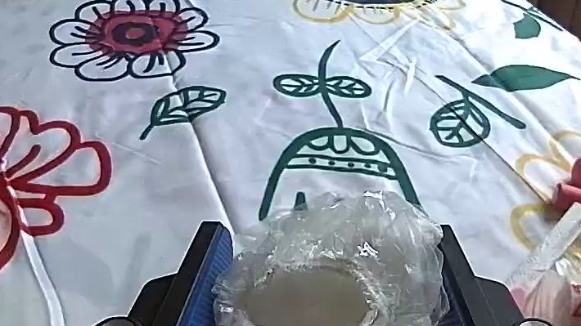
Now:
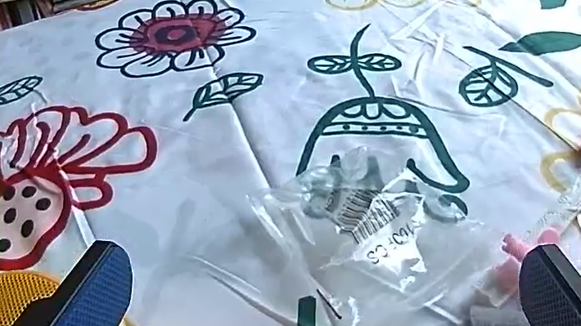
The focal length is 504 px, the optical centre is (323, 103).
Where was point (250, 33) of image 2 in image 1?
[213, 39]
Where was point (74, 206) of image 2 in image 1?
[23, 230]
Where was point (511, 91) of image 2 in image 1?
[482, 131]
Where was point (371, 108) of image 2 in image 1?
[339, 140]
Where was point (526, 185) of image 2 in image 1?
[495, 239]
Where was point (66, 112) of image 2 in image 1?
[16, 115]
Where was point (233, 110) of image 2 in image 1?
[193, 131]
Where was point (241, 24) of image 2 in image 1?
[204, 27]
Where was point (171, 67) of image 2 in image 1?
[128, 72]
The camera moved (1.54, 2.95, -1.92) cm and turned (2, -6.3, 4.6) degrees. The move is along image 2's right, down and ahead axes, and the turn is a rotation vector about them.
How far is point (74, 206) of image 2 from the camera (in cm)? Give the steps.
Same point in image 1: (23, 230)
Lens distortion: too large to triangulate
Depth by eye ≈ 26.8 cm
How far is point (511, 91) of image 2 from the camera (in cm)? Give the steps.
Same point in image 1: (482, 131)
Lens distortion: too large to triangulate
Depth by eye ≈ 34.5 cm
